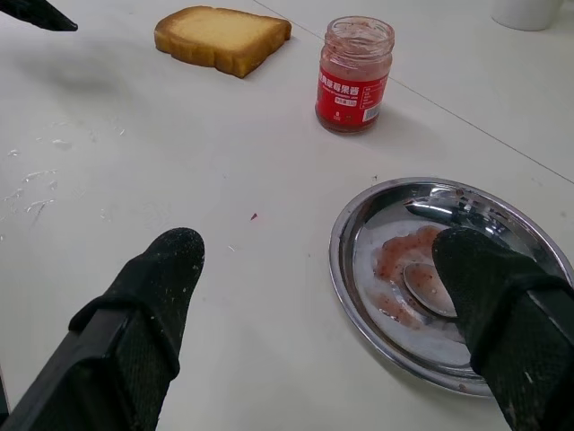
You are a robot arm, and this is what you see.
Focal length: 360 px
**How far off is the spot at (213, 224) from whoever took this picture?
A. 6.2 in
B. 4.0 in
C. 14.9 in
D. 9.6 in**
D

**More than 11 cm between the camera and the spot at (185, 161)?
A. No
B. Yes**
B

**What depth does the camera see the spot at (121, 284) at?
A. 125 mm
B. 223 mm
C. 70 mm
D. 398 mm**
C

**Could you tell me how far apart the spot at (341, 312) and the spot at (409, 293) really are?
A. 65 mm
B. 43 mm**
B

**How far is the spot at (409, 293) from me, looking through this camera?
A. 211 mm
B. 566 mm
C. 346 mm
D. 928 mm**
A

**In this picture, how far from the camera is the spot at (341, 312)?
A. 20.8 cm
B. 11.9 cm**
A

